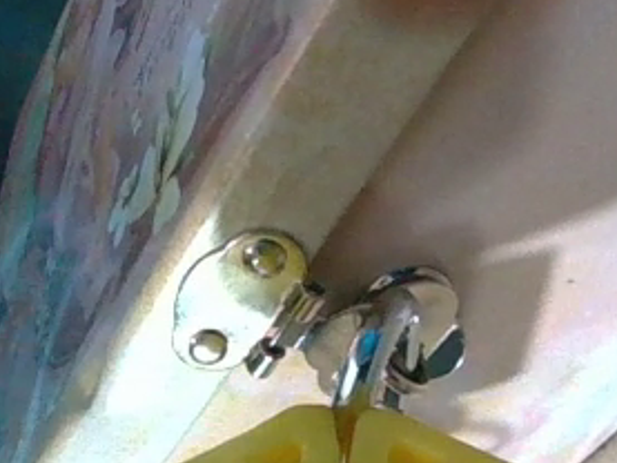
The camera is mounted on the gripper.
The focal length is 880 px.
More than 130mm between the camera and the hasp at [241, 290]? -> No.
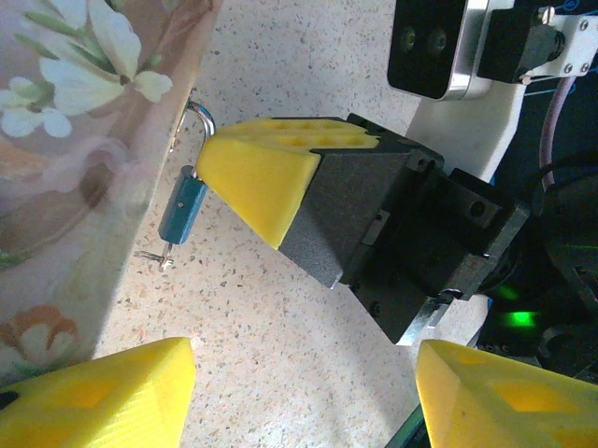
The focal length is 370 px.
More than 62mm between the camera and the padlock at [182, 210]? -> Yes.
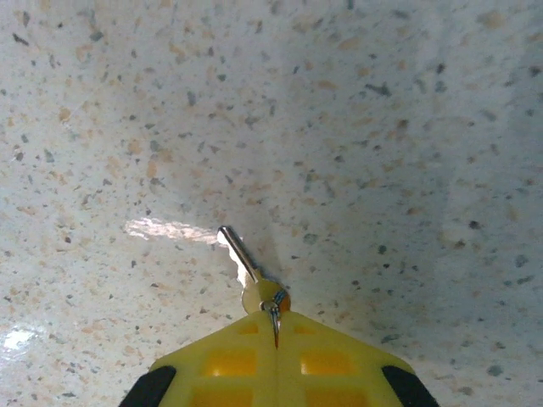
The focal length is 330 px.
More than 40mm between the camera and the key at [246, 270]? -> Yes.
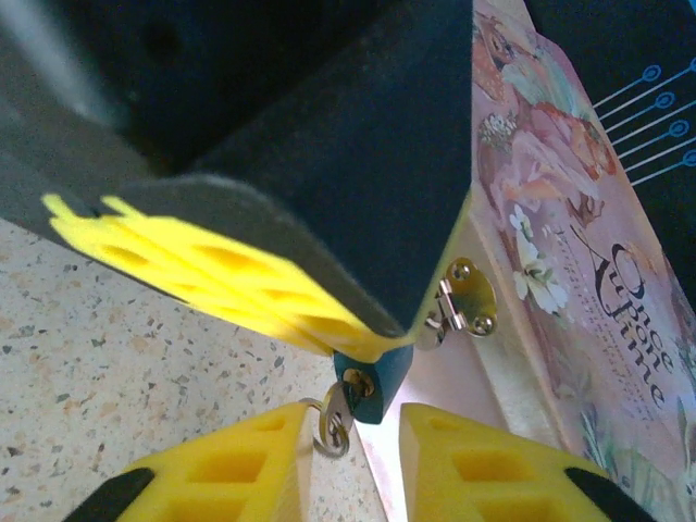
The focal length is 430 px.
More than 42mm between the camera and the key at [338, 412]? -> Yes.
